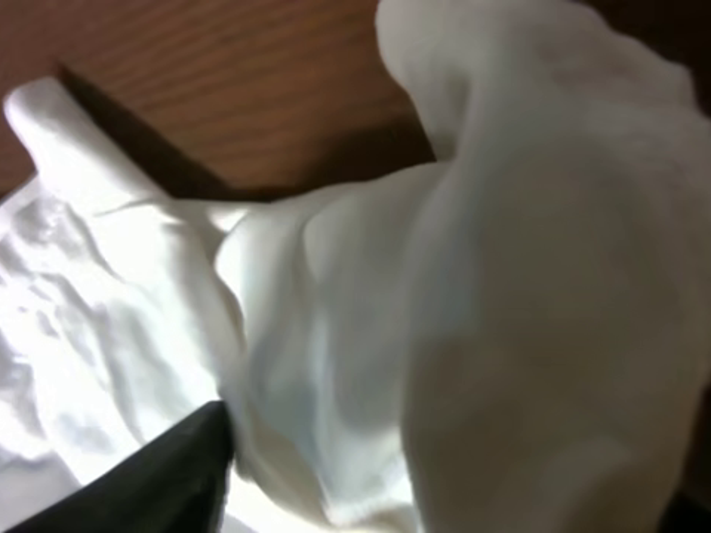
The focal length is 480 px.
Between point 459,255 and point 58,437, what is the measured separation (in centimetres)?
14.1

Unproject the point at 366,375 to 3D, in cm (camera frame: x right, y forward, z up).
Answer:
(0.2, 7.4, -1.7)

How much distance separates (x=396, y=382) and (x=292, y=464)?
0.102ft

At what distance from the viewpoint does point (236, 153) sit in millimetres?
114

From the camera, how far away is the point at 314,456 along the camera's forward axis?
84 mm

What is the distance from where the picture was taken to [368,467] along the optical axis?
7.6 cm

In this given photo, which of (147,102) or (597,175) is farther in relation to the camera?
(147,102)

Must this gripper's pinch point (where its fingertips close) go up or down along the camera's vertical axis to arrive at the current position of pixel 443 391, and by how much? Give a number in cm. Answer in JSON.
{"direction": "up", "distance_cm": 1.8}

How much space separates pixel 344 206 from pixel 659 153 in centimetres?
4.8

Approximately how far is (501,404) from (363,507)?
35mm

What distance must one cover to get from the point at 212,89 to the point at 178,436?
76 millimetres

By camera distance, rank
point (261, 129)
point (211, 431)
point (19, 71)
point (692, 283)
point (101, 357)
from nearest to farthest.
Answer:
1. point (692, 283)
2. point (211, 431)
3. point (261, 129)
4. point (101, 357)
5. point (19, 71)

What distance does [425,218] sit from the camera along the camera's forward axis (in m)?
0.070

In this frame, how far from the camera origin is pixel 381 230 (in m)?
0.077

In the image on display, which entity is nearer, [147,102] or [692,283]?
[692,283]

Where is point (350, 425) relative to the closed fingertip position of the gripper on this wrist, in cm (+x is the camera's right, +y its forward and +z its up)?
(-0.6, -1.8, 0.9)

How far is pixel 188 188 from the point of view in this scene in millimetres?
127

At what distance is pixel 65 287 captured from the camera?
0.142 m

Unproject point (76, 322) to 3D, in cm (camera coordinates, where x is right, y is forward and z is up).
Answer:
(-7.8, 13.9, -1.6)

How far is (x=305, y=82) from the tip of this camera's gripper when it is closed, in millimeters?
74

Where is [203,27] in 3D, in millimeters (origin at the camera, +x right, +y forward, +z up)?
(-34, 108, 53)

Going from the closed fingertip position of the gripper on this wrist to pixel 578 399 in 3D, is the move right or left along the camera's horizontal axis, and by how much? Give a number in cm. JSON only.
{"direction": "right", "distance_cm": 2.2}

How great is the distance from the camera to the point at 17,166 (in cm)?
17.3

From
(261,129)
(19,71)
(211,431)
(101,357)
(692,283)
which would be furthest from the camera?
(19,71)

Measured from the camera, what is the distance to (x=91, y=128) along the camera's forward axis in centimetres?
13.5

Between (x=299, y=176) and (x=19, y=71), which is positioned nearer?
(x=299, y=176)

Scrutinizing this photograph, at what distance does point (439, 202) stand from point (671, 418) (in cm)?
4.1
